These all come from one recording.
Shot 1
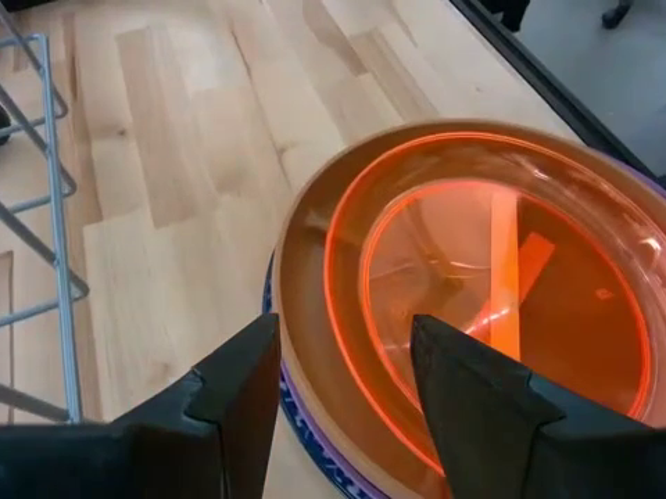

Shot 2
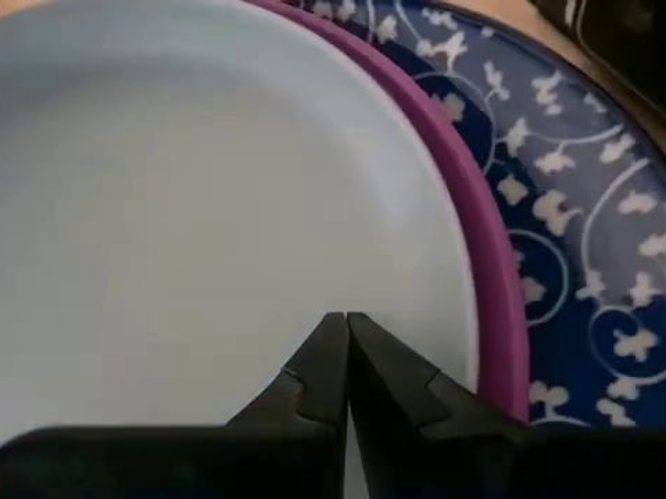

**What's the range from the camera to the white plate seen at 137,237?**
approximately 13.6 centimetres

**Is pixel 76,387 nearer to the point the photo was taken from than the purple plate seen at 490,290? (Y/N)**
N

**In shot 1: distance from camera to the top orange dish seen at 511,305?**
approximately 18.7 centimetres

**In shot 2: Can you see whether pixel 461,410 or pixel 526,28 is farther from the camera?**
pixel 526,28

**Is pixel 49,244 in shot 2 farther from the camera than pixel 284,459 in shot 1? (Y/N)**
N

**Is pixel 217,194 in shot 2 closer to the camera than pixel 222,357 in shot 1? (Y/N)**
N

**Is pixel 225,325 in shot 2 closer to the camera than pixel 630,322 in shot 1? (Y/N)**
Y

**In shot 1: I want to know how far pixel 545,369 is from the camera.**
approximately 17.6 centimetres

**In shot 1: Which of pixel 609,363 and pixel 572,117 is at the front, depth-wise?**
pixel 609,363

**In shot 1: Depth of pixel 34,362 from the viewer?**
approximately 22.7 centimetres

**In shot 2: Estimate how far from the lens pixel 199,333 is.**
approximately 12.7 centimetres

